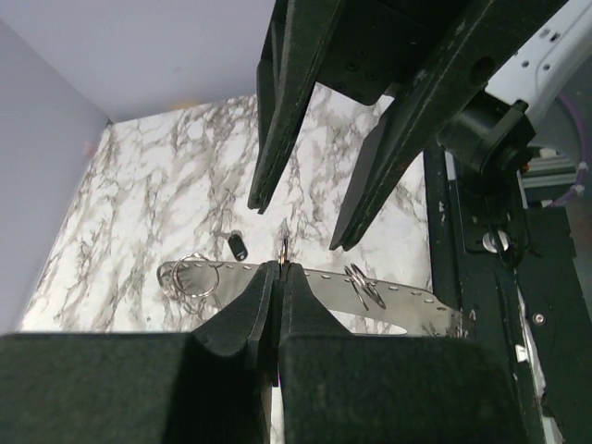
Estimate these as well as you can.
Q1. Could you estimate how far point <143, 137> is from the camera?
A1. I'd estimate 78.7 cm.

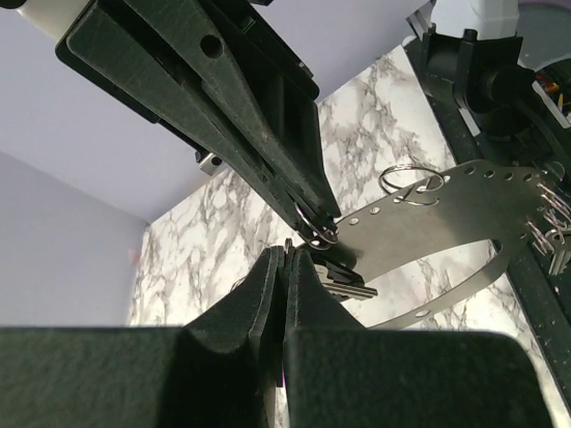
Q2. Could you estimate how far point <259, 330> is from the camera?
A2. I'd estimate 8.0 cm.

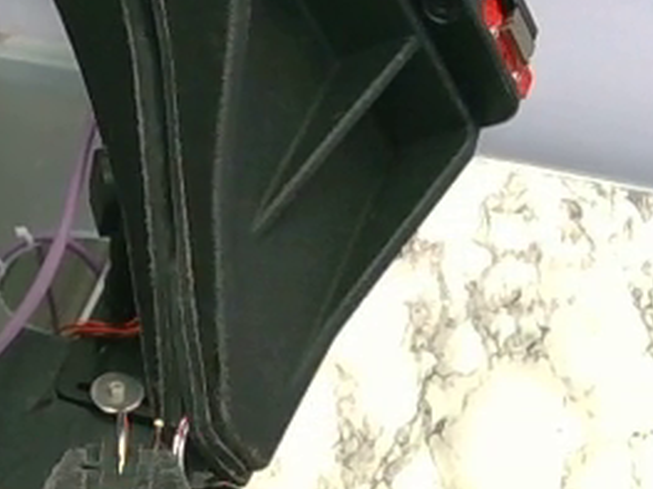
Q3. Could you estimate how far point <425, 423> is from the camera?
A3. I'd estimate 56.3 cm.

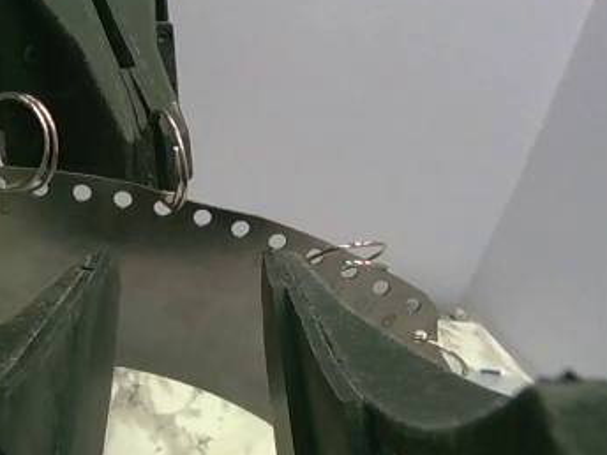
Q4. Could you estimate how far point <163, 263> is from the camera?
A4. I'd estimate 16.5 cm.

